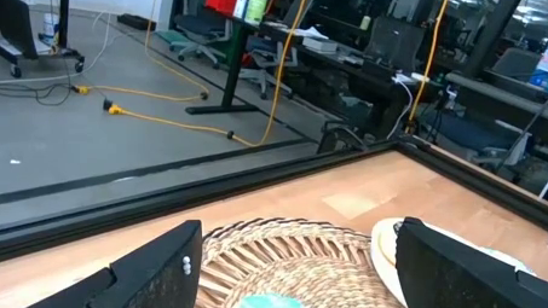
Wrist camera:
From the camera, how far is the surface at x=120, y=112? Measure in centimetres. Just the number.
249.0

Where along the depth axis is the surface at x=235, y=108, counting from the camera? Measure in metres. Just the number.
3.065

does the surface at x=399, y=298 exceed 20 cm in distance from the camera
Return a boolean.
True

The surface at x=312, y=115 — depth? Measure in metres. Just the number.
3.503

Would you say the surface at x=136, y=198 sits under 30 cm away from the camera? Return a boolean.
False

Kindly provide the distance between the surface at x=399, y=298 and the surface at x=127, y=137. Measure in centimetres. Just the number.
212.6

